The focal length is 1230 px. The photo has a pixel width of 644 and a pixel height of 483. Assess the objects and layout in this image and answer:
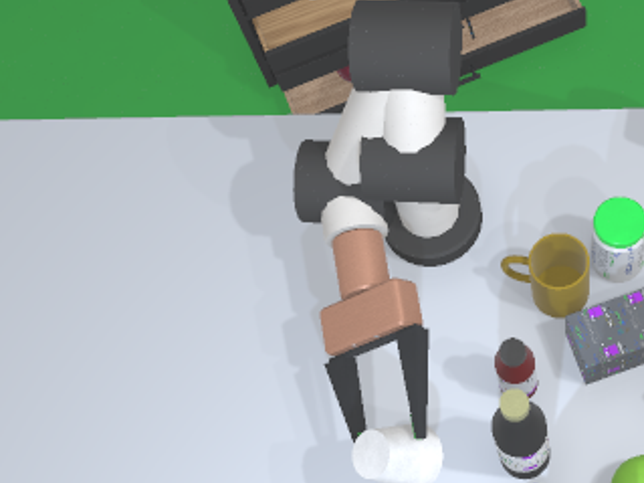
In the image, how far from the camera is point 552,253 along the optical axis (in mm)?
1467

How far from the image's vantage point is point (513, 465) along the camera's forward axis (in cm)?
135.7

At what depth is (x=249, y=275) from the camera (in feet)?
5.213

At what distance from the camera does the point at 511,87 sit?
2519 mm

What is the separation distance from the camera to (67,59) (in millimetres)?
2758

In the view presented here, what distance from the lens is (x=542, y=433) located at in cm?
128.7

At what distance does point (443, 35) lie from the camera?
126.8 cm

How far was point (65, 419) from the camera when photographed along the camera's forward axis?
1.563m
